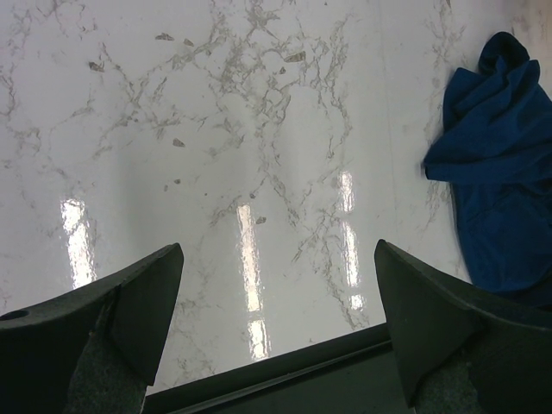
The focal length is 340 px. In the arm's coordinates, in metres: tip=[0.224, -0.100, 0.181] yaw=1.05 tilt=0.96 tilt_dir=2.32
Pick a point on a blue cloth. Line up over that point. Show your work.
Blue cloth: pixel (492, 153)
Spot straight below the gripper: (204, 232)
Offset right in the image ≈ 0.341 m
Offset up in the image ≈ 0.092 m
Image right, in the arm's axes = (cos(yaw), sin(yaw)) = (cos(1.05), sin(1.05)) = (0.498, 0.867)
Image up, in the arm's axes = (-sin(yaw), cos(yaw)) = (-0.867, 0.498)
Move = offset right × image right + offset up × image up = 0.341 × (0.498, 0.867) + 0.092 × (-0.867, 0.498) = (0.090, 0.341) m
Goal = tip + move = (0.224, -0.100) + (0.090, 0.341) = (0.314, 0.241) m
Distance to move = √(0.090² + 0.341²) = 0.353 m
Lined up already (within 0.02 m)? 0.353 ≥ 0.02, so no
